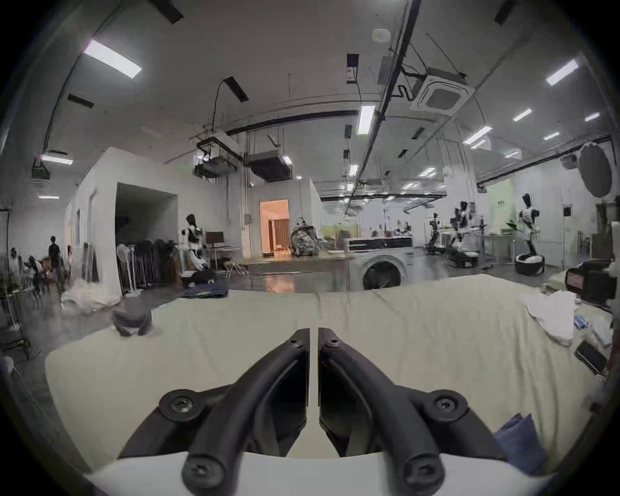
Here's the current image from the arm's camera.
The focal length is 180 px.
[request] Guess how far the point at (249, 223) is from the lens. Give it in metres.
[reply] 6.54 m
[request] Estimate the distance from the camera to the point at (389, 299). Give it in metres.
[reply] 0.79 m
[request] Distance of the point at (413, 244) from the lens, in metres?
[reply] 1.46 m
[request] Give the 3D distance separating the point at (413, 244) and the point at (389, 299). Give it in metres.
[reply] 0.90 m
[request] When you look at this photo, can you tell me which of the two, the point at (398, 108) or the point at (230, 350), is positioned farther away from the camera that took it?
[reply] the point at (398, 108)
